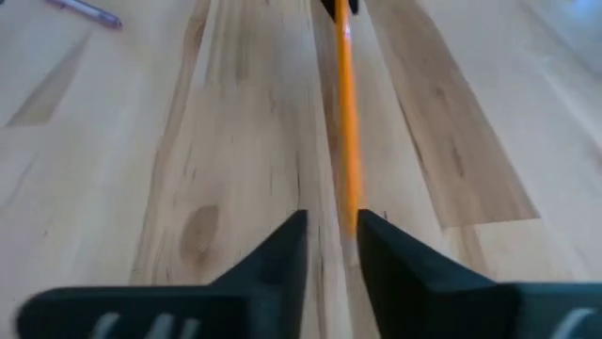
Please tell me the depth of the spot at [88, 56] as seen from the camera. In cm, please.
Approximately 23.9 cm.
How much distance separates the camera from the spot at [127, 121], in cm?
Approximately 19.2 cm.
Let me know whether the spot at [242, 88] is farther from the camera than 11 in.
No.
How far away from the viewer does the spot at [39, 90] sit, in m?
Approximately 0.221 m.
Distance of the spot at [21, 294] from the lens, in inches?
Approximately 5.3 in.
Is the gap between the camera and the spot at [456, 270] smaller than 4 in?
Yes.
